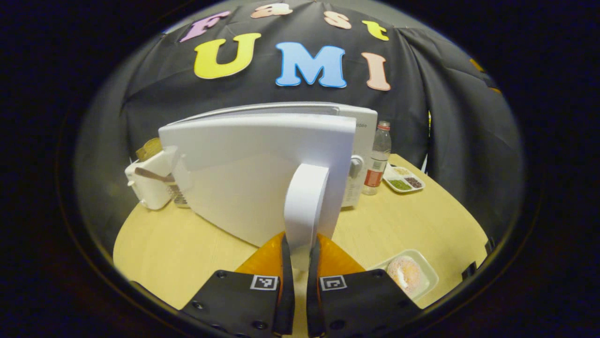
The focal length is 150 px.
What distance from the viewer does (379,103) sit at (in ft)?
2.320

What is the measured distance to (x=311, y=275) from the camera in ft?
0.241

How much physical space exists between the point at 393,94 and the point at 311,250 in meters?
1.019

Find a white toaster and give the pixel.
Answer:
(147, 185)

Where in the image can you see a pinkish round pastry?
(405, 272)

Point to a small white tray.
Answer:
(429,277)

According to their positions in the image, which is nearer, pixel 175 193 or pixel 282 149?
pixel 282 149

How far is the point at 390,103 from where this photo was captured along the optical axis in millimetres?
703

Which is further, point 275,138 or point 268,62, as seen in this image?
point 268,62

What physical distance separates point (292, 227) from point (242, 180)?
7.7 cm

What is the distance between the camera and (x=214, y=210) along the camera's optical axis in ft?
0.725

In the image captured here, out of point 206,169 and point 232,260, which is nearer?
point 206,169

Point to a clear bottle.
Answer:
(377, 157)

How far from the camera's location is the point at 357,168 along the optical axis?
266 millimetres

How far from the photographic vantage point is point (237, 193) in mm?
159

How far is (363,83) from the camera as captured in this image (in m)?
0.644

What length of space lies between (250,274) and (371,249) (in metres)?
0.278

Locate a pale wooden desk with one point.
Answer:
[187, 249]

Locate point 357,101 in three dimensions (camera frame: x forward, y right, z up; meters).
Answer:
(0.700, 0.317, 0.449)

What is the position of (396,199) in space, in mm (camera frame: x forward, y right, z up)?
(388, 298, -94)

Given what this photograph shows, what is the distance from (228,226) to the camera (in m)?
0.237

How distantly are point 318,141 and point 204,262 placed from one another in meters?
0.328

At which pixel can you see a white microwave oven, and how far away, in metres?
(262, 141), 0.111 metres
